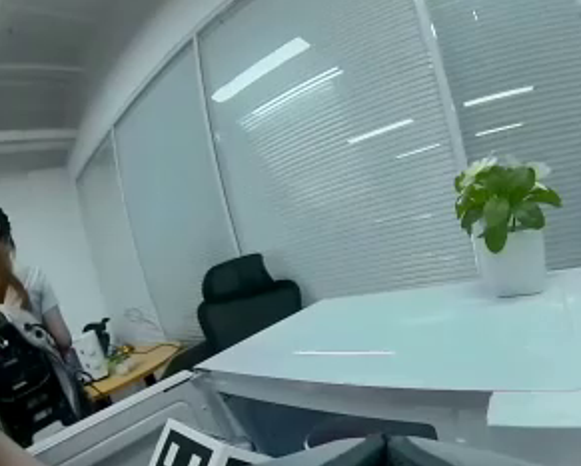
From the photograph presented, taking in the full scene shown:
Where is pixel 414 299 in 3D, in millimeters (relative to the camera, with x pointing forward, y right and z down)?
(366, 161, 85)

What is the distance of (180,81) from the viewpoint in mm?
1794

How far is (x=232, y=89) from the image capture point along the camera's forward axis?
5.037 ft

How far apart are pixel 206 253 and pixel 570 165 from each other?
5.792 ft

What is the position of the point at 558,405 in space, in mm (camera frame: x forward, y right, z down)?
(92, 126, 82)

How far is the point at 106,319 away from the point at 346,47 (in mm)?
2908

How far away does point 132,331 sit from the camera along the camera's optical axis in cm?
270.4

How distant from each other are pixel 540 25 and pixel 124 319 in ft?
11.341

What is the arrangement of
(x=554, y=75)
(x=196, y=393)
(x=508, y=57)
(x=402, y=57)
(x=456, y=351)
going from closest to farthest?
(x=456, y=351) → (x=196, y=393) → (x=554, y=75) → (x=508, y=57) → (x=402, y=57)

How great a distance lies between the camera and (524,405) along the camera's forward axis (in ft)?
0.344

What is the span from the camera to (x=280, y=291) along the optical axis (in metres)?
1.356

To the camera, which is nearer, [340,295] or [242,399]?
[242,399]

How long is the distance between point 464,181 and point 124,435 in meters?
0.463

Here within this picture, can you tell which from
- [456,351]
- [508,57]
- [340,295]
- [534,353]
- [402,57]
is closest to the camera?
[534,353]

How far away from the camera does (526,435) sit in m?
0.090

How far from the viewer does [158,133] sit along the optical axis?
6.474 ft

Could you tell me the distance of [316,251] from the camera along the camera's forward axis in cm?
131.3

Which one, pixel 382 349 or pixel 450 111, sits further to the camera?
pixel 450 111

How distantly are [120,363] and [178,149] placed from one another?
1.272 meters

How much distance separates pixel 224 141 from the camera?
159.5 cm

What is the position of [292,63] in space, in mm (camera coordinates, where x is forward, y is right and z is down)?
(1302, -20, -744)

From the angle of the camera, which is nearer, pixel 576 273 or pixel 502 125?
pixel 576 273

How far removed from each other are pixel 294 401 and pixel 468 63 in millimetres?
1124
